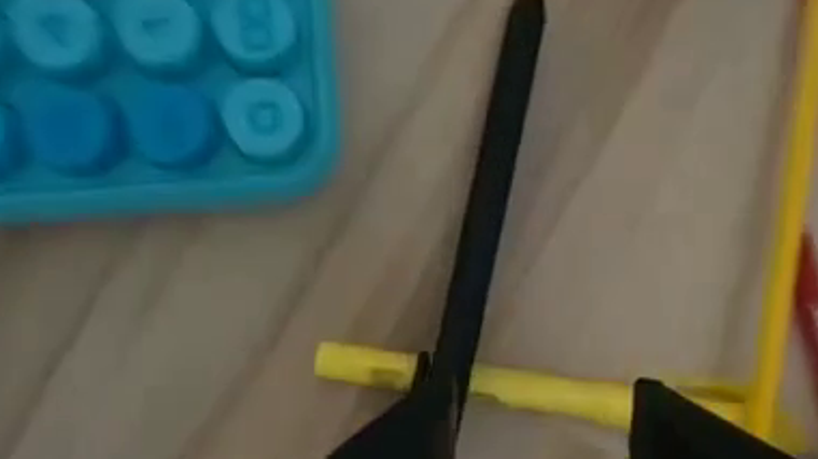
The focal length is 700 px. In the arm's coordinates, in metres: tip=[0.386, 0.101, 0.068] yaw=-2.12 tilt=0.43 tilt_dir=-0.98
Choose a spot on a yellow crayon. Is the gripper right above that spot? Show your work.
Yellow crayon: at (539, 397)
Spot straight below the gripper: (476, 382)
Error right in the image ~ 0.016 m
Error up in the image ~ -0.004 m
Image right, in the arm's axes = (cos(yaw), sin(yaw)) = (cos(-2.12), sin(-2.12)) = (-0.522, -0.853)
Image up, in the arm's axes = (-sin(yaw), cos(yaw)) = (0.853, -0.522)
Move = error right * image right + error up * image up = 0.016 * (-0.522, -0.853) + (-0.004) * (0.853, -0.522) = (-0.012, -0.012) m
Goal = tip + move = (0.386, 0.101) + (-0.012, -0.012) = (0.374, 0.089) m
Length of the move = sqrt((-0.012)**2 + (-0.012)**2) = 0.017 m
Lined up (within 0.02 m)? 0.017 < 0.02, so yes
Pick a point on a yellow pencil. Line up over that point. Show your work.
Yellow pencil: at (793, 160)
Spot straight below the gripper: (476, 382)
Error right in the image ~ 0.087 m
Error up in the image ~ 0.060 m
Image right, in the arm's axes = (cos(yaw), sin(yaw)) = (cos(-2.12), sin(-2.12)) = (-0.522, -0.853)
Image up, in the arm's axes = (-sin(yaw), cos(yaw)) = (0.853, -0.522)
Move = error right * image right + error up * image up = 0.087 * (-0.522, -0.853) + 0.060 * (0.853, -0.522) = (0.006, -0.106) m
Goal = tip + move = (0.386, 0.101) + (0.006, -0.106) = (0.392, -0.005) m
Length of the move = sqrt(0.006**2 + (-0.106)**2) = 0.106 m
Lined up to begin with (within 0.02 m)? 0.106 >= 0.02, so no
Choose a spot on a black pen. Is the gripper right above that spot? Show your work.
Black pen: at (491, 205)
Spot straight below the gripper: (476, 382)
Error right in the image ~ 0.002 m
Error up in the image ~ 0.045 m
Image right, in the arm's axes = (cos(yaw), sin(yaw)) = (cos(-2.12), sin(-2.12)) = (-0.522, -0.853)
Image up, in the arm's axes = (-sin(yaw), cos(yaw)) = (0.853, -0.522)
Move = error right * image right + error up * image up = 0.002 * (-0.522, -0.853) + 0.045 * (0.853, -0.522) = (0.037, -0.025) m
Goal = tip + move = (0.386, 0.101) + (0.037, -0.025) = (0.423, 0.076) m
Length of the move = sqrt(0.037**2 + (-0.025)**2) = 0.045 m
Lined up (within 0.02 m)? 0.045 >= 0.02, so no
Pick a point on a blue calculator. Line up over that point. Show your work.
Blue calculator: at (54, 52)
Spot straight below the gripper: (476, 382)
Error right in the image ~ -0.091 m
Error up in the image ~ 0.070 m
Image right, in the arm's axes = (cos(yaw), sin(yaw)) = (cos(-2.12), sin(-2.12)) = (-0.522, -0.853)
Image up, in the arm's axes = (-sin(yaw), cos(yaw)) = (0.853, -0.522)
Move = error right * image right + error up * image up = -0.091 * (-0.522, -0.853) + 0.070 * (0.853, -0.522) = (0.107, 0.041) m
Goal = tip + move = (0.386, 0.101) + (0.107, 0.041) = (0.493, 0.142) m
Length of the move = sqrt(0.107**2 + 0.041**2) = 0.115 m
Lined up to begin with (within 0.02 m)? 0.115 >= 0.02, so no
